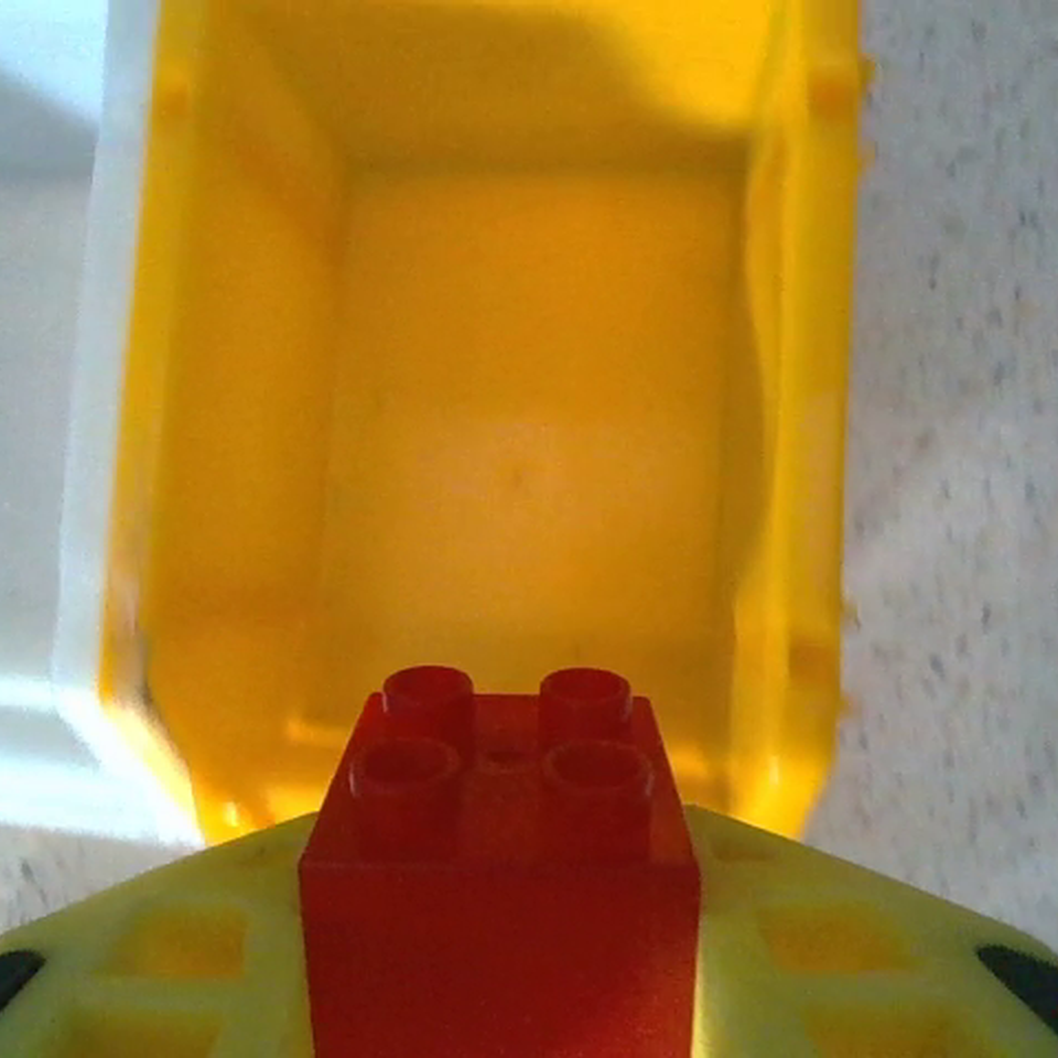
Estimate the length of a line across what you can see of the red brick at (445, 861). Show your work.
Actual span ≈ 3.1 cm
Endpoints: (300, 861), (695, 861)
Apparent span = 695 - 300 = 395 px
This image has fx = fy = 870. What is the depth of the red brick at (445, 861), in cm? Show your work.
Distance = focal length × actual span / apparent span = 870 × 3.1 / 395 = 6.8 cm
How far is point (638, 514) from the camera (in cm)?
20.9
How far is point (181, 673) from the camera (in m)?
0.157
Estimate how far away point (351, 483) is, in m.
0.220
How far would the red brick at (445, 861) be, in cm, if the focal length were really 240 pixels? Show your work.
Distance = focal length × actual span / apparent span = 240 × 3.1 / 395 = 1.9 cm
